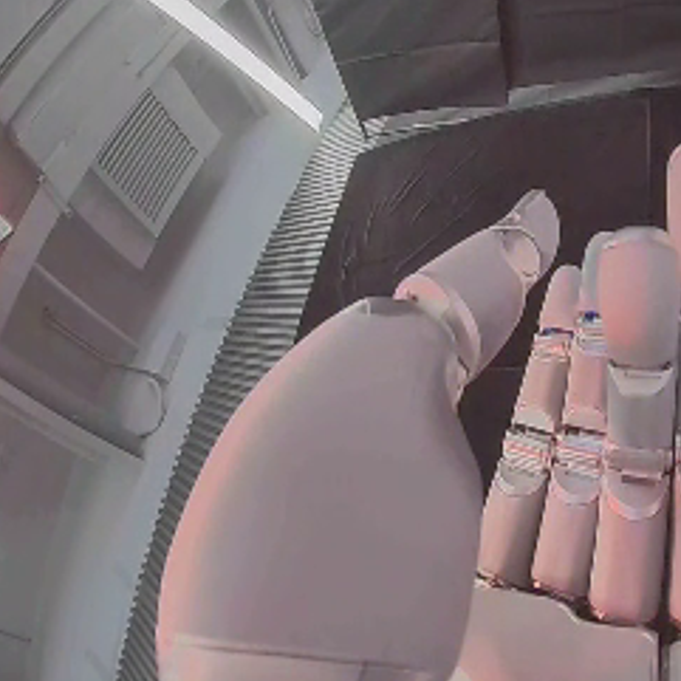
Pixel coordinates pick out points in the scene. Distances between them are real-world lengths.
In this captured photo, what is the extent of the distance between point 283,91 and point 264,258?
2.307 ft

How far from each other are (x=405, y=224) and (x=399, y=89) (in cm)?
50.1

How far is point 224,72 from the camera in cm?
228.4

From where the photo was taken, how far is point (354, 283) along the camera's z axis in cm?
121.3

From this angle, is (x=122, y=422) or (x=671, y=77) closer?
(x=671, y=77)

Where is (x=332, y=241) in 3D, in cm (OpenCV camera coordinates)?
(-3.6, -28.6, 140.5)

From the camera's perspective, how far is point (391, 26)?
3.917 ft

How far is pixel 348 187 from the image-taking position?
1.51m

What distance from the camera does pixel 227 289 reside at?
5.874 ft

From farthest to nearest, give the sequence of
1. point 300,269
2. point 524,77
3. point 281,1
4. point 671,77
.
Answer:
1. point 281,1
2. point 300,269
3. point 524,77
4. point 671,77

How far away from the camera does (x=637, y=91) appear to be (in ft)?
2.71

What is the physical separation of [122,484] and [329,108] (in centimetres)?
180.4

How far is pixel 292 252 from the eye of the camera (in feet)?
5.11

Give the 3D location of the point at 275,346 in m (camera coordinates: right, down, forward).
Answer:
(-0.226, 0.014, 1.358)

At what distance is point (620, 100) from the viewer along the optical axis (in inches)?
33.54

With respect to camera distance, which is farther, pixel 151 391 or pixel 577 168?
pixel 151 391

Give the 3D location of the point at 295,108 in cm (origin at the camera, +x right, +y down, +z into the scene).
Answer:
(-27.0, -93.9, 189.0)

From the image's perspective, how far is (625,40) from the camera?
0.80 m

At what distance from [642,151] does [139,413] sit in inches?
81.75

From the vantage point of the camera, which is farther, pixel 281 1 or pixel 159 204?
pixel 281 1

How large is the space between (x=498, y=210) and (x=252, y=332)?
0.96 metres

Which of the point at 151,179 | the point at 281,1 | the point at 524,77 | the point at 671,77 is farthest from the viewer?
the point at 281,1

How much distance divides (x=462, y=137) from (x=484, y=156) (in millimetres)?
156
